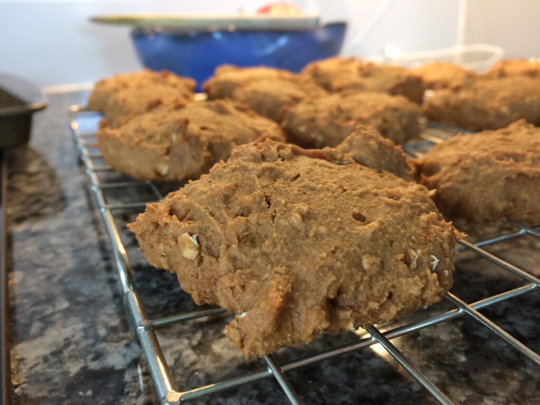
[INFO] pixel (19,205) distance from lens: 0.581 meters
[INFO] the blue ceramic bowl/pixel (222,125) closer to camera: Pixel (222,125)
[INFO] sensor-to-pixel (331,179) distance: 0.465 meters
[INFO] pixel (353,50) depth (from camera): 0.983 meters
